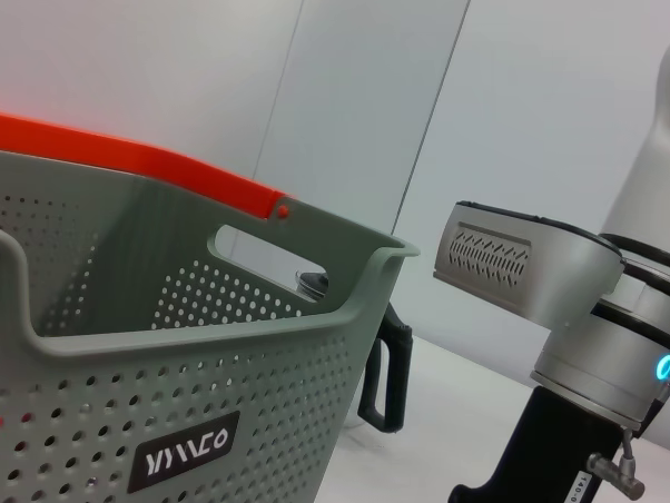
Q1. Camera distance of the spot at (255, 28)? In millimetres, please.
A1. The camera is 595 mm from the spot at (255, 28).

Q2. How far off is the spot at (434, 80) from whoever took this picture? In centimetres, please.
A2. Around 91.9 cm.

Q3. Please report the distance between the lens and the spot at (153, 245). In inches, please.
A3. The depth is 20.5 in.

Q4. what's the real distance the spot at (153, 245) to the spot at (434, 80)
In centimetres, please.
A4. approx 53.4 cm

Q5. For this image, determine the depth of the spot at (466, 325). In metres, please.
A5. Approximately 0.956 m.

